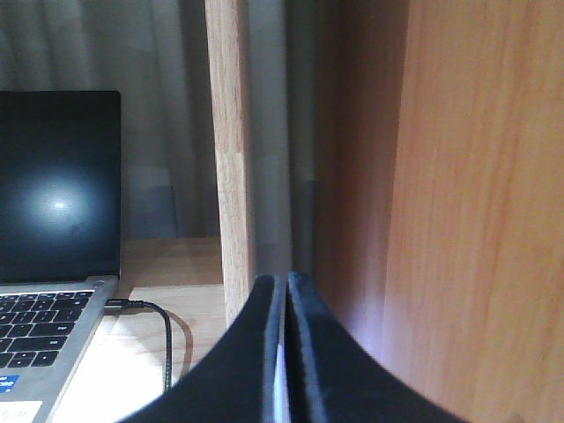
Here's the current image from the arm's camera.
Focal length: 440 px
I need to know which of the brown wooden panel located at (x=476, y=212) and the spot at pixel (x=198, y=400) is farther from the camera.
the brown wooden panel located at (x=476, y=212)
Which of these two is further from the camera: the spot at pixel (x=40, y=307), the spot at pixel (x=544, y=275)?
the spot at pixel (x=40, y=307)
For this image, determine the depth of the spot at pixel (x=199, y=164). A rough figure will do.
0.64 m
Which is closest to the camera between the spot at pixel (x=37, y=339) and the spot at pixel (x=370, y=242)?
the spot at pixel (x=37, y=339)
How far off is the spot at pixel (x=149, y=359) from whoever took this picture? A rough figure will do.
0.39 m
